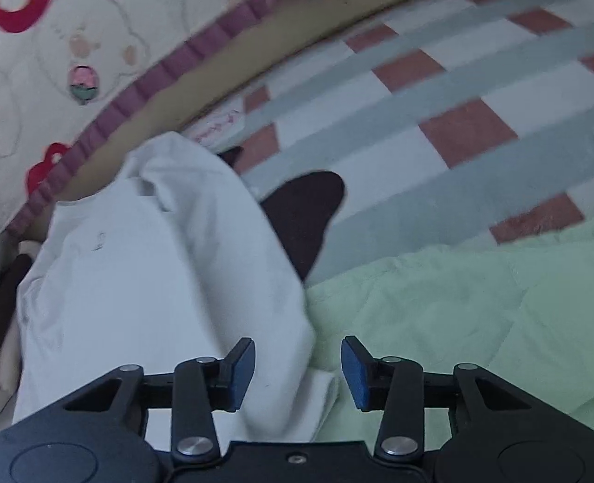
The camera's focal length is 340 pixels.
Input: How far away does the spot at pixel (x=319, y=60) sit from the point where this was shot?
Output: Looks like 44.6 centimeters.
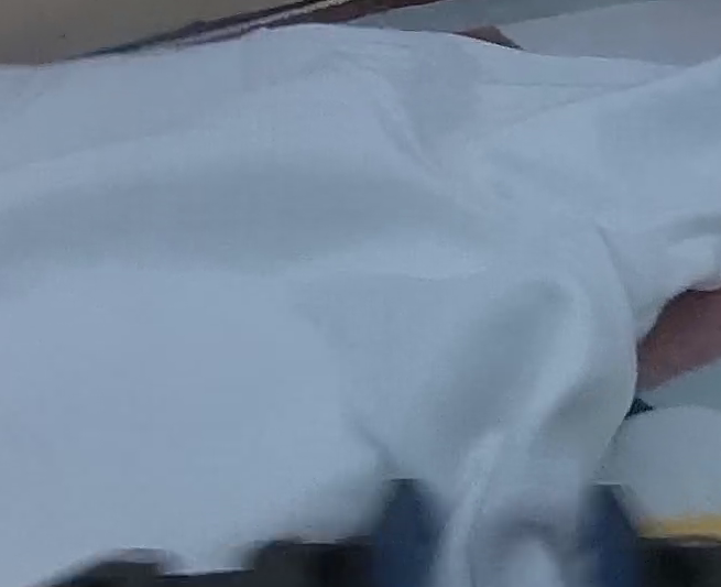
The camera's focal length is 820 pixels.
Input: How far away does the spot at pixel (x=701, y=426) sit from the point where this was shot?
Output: Looks like 17.2 centimeters.
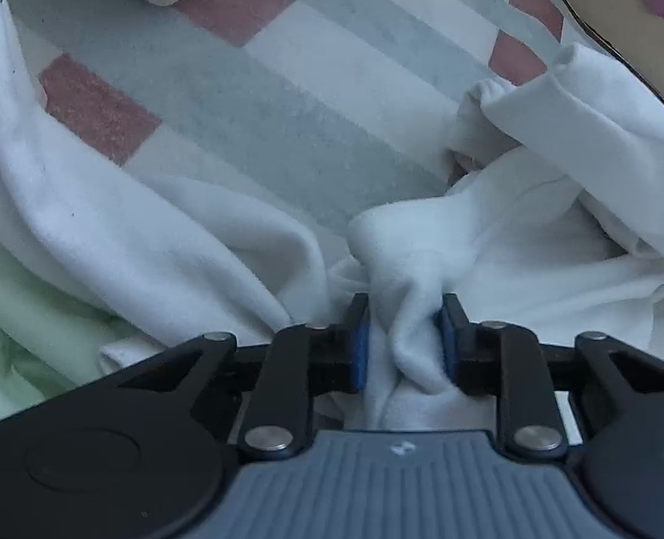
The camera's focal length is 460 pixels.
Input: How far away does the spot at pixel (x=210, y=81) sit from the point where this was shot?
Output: Looks like 20.1 centimeters.
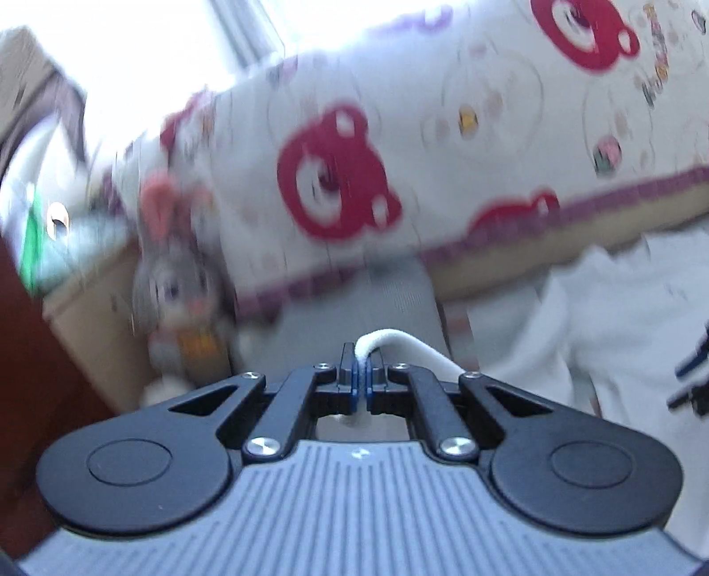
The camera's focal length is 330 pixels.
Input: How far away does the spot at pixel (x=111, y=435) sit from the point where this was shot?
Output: Looks like 5.5 centimeters.
